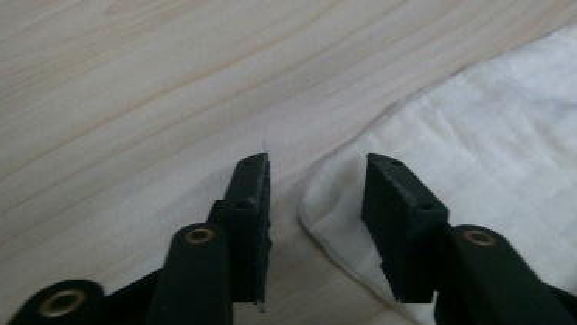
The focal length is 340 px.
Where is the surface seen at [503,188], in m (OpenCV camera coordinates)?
(0.074, 0.009, 0.115)

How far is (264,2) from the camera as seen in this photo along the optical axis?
145 millimetres

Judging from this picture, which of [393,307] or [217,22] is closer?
[393,307]

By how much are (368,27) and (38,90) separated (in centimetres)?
13.6

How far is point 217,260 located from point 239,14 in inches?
4.53

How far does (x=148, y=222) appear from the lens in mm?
115

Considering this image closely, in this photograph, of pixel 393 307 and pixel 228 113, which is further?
pixel 228 113

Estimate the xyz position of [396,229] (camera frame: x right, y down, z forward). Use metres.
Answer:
(0.024, 0.015, 0.076)

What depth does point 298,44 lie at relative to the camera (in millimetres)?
137

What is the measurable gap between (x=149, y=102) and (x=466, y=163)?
0.12 metres

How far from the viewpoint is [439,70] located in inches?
5.16

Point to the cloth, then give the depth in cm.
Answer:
(501,123), 12.3 cm

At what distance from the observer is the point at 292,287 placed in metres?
0.11

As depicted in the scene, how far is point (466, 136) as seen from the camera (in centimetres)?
12.1

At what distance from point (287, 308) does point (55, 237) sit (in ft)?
0.27

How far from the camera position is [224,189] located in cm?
11.7

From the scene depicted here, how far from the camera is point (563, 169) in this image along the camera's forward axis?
0.381ft
